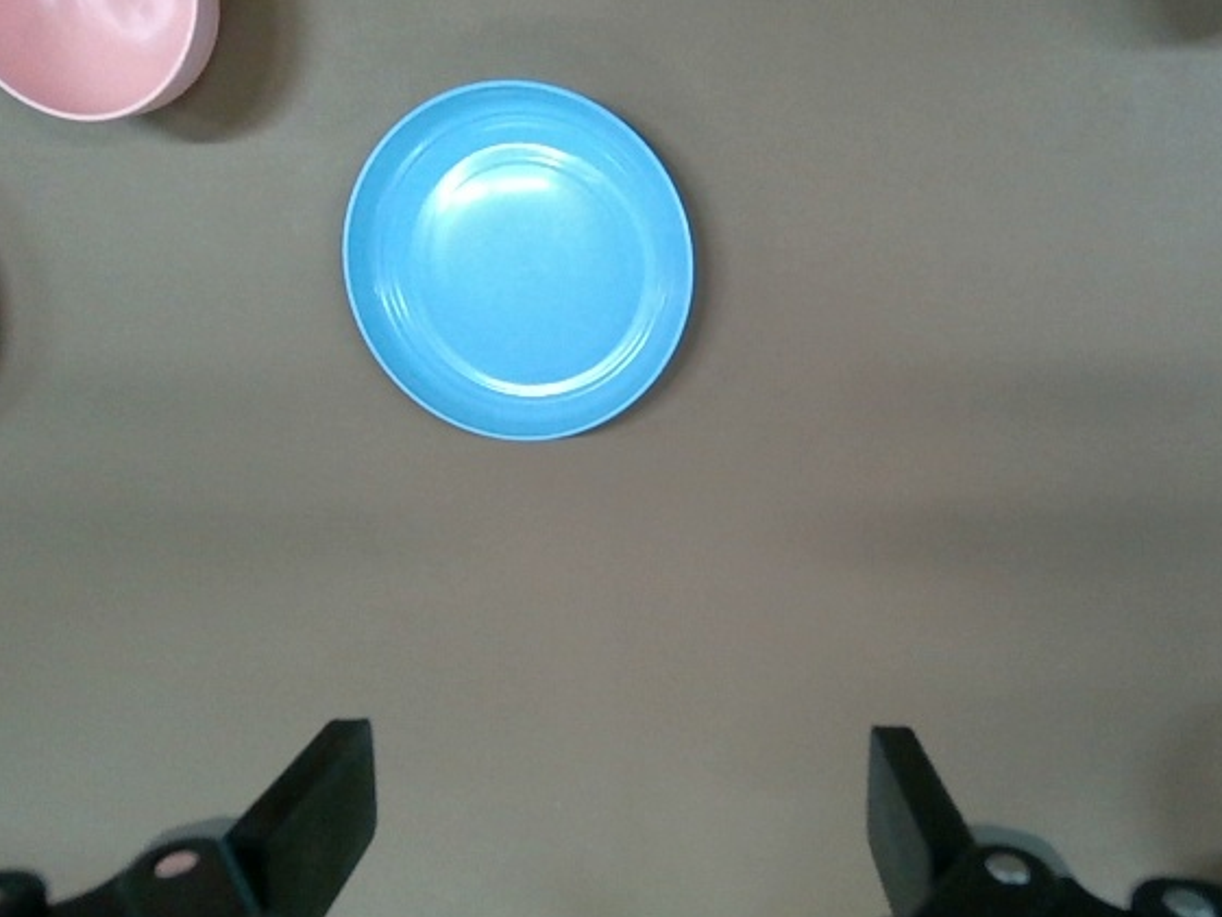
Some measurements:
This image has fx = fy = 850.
Question: If you cut the picture in two and binned the half with the part of the pink bowl near (101, 1), which half, left or right, did you bin?
Answer: Left.

Question: If the pink bowl near (101, 1) were pushed a little toward the right edge of the frame, would it get farther from the centre?
Answer: No.

